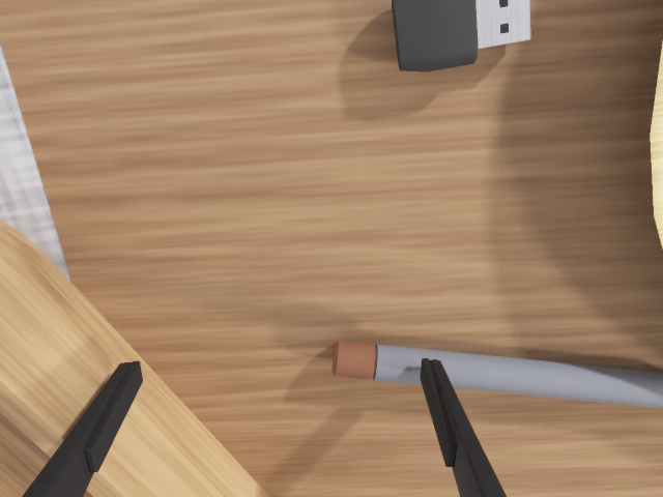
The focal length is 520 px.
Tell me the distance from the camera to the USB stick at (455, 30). The depth of the USB stick at (455, 30) is 11.4 centimetres.
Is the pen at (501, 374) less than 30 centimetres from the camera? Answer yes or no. yes
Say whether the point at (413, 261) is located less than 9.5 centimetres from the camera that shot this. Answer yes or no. no
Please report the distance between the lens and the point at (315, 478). From the lens, the point at (315, 478) is about 17.9 centimetres away.
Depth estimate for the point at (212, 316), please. The point at (212, 316) appears at a camera distance of 15.4 centimetres.
